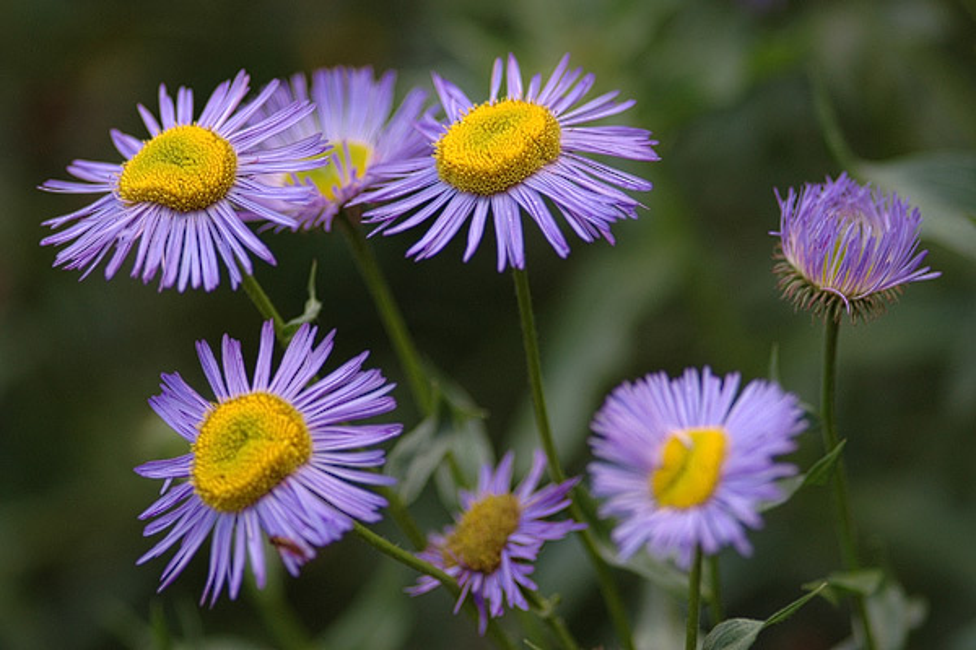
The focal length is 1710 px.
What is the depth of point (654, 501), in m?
0.196
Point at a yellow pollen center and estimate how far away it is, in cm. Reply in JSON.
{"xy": [498, 147], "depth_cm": 21.2}
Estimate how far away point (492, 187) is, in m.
0.212
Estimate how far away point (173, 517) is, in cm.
20.0
